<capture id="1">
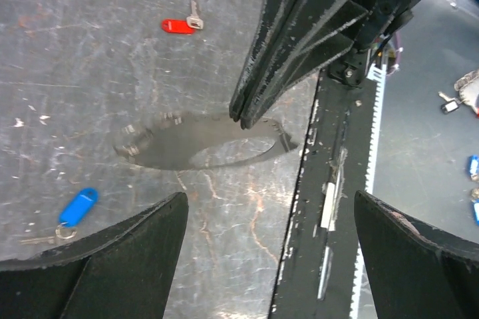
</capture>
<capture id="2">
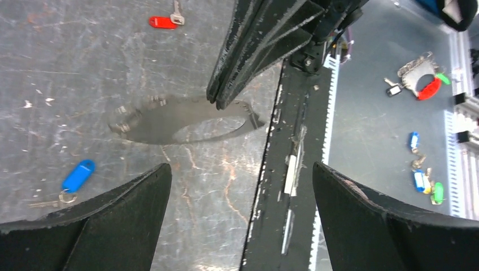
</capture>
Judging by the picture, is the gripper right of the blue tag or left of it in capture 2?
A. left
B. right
B. right
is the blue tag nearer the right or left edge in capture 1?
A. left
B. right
A. left
